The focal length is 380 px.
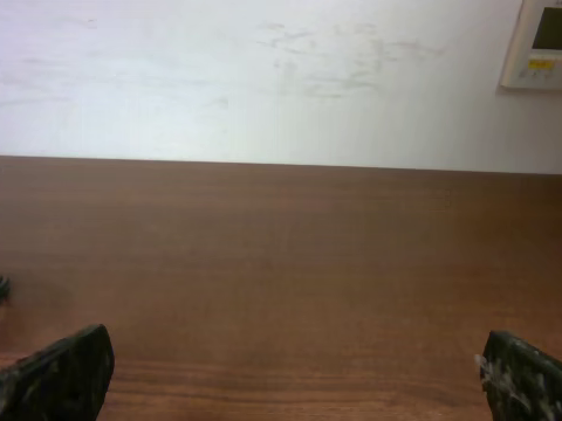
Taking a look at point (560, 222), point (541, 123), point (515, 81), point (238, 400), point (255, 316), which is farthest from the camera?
point (541, 123)

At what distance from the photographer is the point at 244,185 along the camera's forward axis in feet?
1.819

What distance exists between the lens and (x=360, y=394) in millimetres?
268

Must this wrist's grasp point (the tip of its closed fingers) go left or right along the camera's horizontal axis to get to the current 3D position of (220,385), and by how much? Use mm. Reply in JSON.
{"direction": "left", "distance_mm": 47}

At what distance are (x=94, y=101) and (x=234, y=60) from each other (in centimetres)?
22.2

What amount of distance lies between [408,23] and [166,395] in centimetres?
53.1

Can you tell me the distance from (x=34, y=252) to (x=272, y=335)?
0.275 meters

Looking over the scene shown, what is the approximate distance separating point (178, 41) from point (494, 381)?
564mm

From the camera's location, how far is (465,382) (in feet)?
0.905

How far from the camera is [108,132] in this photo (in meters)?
0.605

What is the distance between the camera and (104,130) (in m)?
0.603

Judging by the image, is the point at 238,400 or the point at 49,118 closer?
the point at 238,400

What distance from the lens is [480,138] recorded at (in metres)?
0.598

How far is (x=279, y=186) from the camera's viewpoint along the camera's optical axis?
21.78 inches

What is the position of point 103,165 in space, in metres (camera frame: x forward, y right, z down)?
(0.603, -0.275, -0.070)

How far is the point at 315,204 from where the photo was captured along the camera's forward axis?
51.0 cm

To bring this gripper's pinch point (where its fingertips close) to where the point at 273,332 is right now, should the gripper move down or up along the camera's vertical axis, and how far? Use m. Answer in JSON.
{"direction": "down", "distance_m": 0.067}

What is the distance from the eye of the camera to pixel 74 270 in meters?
0.383

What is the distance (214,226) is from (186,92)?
234 mm

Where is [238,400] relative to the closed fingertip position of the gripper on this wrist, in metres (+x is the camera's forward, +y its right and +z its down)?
(0.169, -0.034, 0.097)

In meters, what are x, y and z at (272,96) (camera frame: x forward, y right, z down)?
(0.573, -0.012, -0.172)

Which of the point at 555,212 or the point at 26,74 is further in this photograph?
the point at 26,74

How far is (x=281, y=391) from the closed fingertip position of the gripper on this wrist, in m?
0.199

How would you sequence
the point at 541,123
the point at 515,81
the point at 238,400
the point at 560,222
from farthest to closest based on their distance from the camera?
the point at 541,123 > the point at 515,81 > the point at 560,222 > the point at 238,400

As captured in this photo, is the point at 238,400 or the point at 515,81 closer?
the point at 238,400

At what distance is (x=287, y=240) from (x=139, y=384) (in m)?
0.214

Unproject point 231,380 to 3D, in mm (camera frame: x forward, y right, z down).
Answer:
(278, -36, 124)
